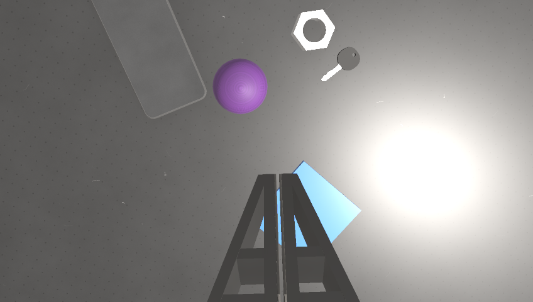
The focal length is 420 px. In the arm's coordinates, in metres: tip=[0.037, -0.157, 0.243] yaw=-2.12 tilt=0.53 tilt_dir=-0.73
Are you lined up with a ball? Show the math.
Ball: at (240, 86)
Going straight down, the gripper lands at: (242, 95)
Offset right in the picture ≈ -0.002 m
Offset up in the picture ≈ 0.008 m
Picture right, in the arm's axes = (cos(yaw), sin(yaw)) = (cos(-2.12), sin(-2.12)) = (-0.522, -0.853)
Picture up, in the arm's axes = (-sin(yaw), cos(yaw)) = (0.853, -0.522)
Move = offset right × picture right + offset up × picture up = -0.002 × (-0.522, -0.853) + 0.008 × (0.853, -0.522) = (0.008, -0.002) m
Target = tip + move = (0.037, -0.157) + (0.008, -0.002) = (0.045, -0.159) m
Length of the move = √(0.008² + (-0.002)²) = 0.008 m
Lined up (within 0.02 m)? 0.008 < 0.02, so yes
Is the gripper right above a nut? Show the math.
Nut: at (324, 26)
Going straight down, the gripper lands at: (242, 95)
Offset right in the picture ≈ 0.091 m
Offset up in the picture ≈ 0.064 m
Picture right, in the arm's axes = (cos(yaw), sin(yaw)) = (cos(-2.12), sin(-2.12)) = (-0.522, -0.853)
Picture up, in the arm's axes = (-sin(yaw), cos(yaw)) = (0.853, -0.522)
Move = offset right × picture right + offset up × picture up = 0.091 × (-0.522, -0.853) + 0.064 × (0.853, -0.522) = (0.007, -0.111) m
Target = tip + move = (0.037, -0.157) + (0.007, -0.111) = (0.044, -0.268) m
Length of the move = √(0.007² + (-0.111)²) = 0.111 m
Lined up (within 0.02 m)? 0.111 ≥ 0.02, so no
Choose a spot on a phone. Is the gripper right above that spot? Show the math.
Phone: at (152, 53)
Going straight down, the gripper lands at: (242, 95)
Offset right in the picture ≈ -0.091 m
Offset up in the picture ≈ 0.043 m
Picture right, in the arm's axes = (cos(yaw), sin(yaw)) = (cos(-2.12), sin(-2.12)) = (-0.522, -0.853)
Picture up, in the arm's axes = (-sin(yaw), cos(yaw)) = (0.853, -0.522)
Move = offset right × picture right + offset up × picture up = -0.091 × (-0.522, -0.853) + 0.043 × (0.853, -0.522) = (0.084, 0.055) m
Target = tip + move = (0.037, -0.157) + (0.084, 0.055) = (0.121, -0.102) m
Length of the move = √(0.084² + 0.055²) = 0.100 m
Lined up (within 0.02 m)? 0.100 ≥ 0.02, so no
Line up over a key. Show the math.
Key: at (344, 61)
Going straight down, the gripper lands at: (242, 95)
Offset right in the picture ≈ 0.116 m
Offset up in the picture ≈ 0.027 m
Picture right, in the arm's axes = (cos(yaw), sin(yaw)) = (cos(-2.12), sin(-2.12)) = (-0.522, -0.853)
Picture up, in the arm's axes = (-sin(yaw), cos(yaw)) = (0.853, -0.522)
Move = offset right × picture right + offset up × picture up = 0.116 × (-0.522, -0.853) + 0.027 × (0.853, -0.522) = (-0.038, -0.113) m
Target = tip + move = (0.037, -0.157) + (-0.038, -0.113) = (-0.001, -0.270) m
Length of the move = √((-0.038)² + (-0.113)²) = 0.119 m
Lined up to begin with (within 0.02 m)? 0.119 ≥ 0.02, so no
